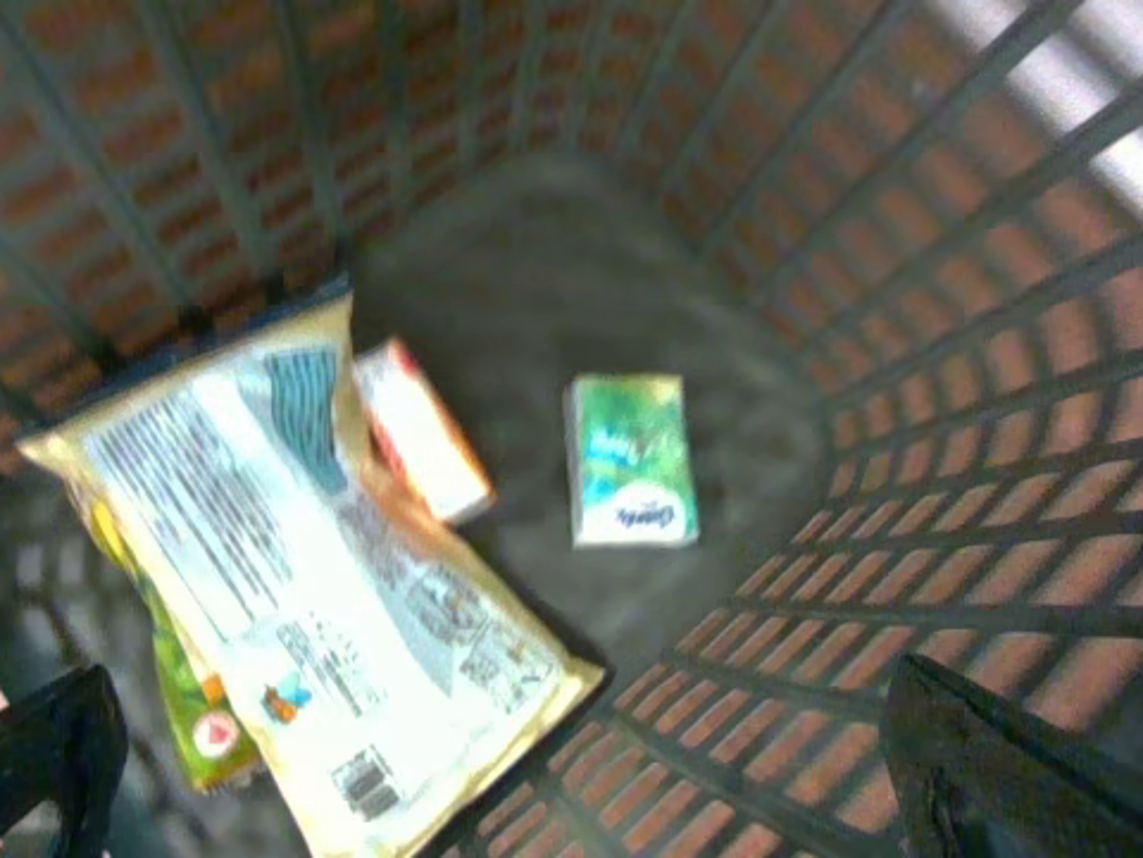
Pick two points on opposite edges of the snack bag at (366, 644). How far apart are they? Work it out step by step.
True size ≈ 19.2 cm
Endpoints: (181, 360), (468, 801)
Apparent size = √((468 − 181)² + (801 − 360)²) = 526 px
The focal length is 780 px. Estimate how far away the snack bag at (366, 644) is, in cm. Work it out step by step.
Distance = focal length × true size / apparent size = 780 × 19.2 / 526 = 28.5 cm
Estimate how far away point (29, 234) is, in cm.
23.2
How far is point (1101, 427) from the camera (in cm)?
23.4
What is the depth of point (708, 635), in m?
0.318
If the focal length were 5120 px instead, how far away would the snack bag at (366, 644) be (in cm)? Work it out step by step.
Distance = focal length × true size / apparent size = 5120 × 19.2 / 526 = 186.9 cm
